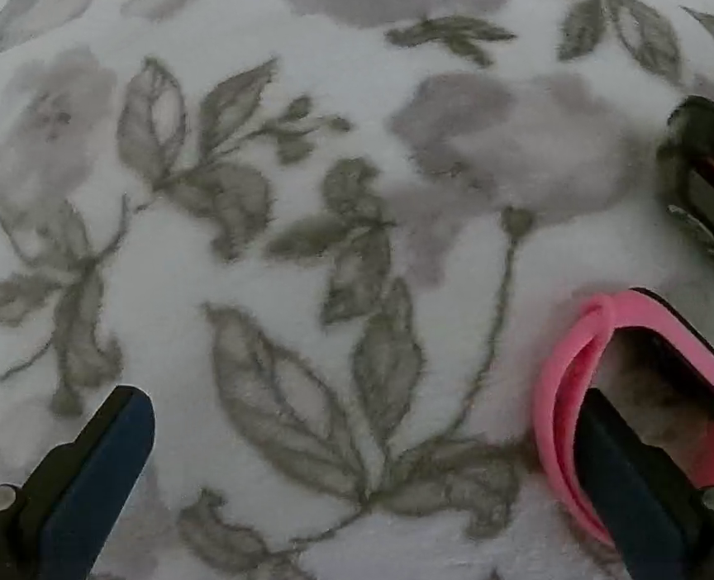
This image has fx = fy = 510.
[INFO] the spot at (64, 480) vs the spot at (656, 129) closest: the spot at (64, 480)
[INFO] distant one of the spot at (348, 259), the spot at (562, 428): the spot at (348, 259)
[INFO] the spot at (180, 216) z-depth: 13.5 centimeters
